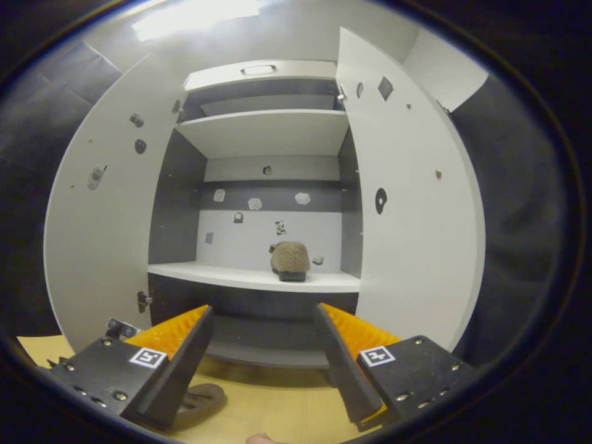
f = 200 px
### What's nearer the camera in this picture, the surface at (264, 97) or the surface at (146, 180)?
surface at (146, 180)

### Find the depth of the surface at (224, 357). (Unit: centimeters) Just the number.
29.9

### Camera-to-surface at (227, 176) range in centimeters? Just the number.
66.2

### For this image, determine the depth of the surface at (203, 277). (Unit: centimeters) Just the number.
34.4

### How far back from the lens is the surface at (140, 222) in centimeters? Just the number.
32.8

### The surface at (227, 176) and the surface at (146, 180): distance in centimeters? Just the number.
34.4

